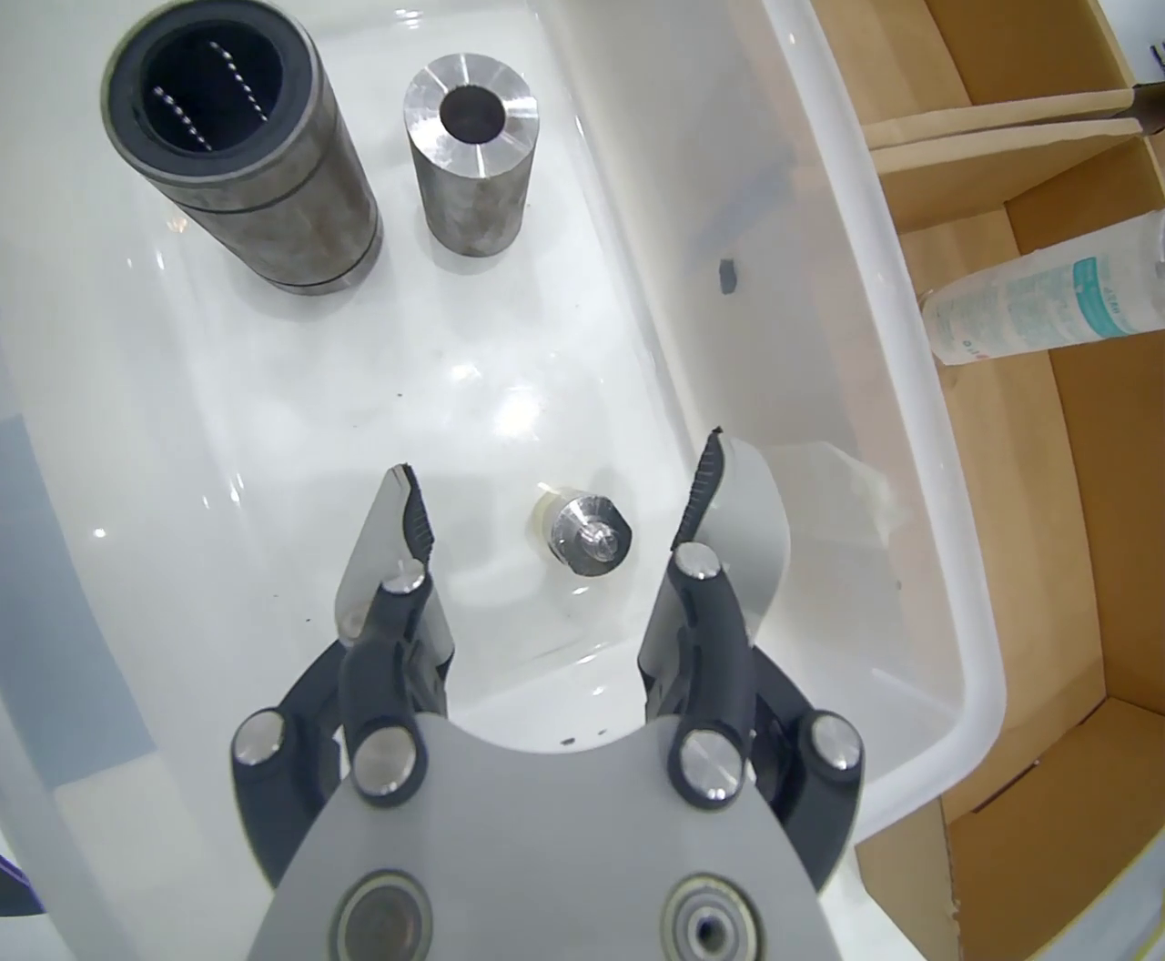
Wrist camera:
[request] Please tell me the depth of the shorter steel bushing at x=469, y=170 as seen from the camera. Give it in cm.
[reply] 12.1 centimeters
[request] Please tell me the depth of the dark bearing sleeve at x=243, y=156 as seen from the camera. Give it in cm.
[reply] 9.3 centimeters
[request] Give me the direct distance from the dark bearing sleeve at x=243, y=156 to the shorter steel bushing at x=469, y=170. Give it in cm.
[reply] 5.5 centimeters
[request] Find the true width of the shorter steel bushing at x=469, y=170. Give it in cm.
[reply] 3.5 centimeters
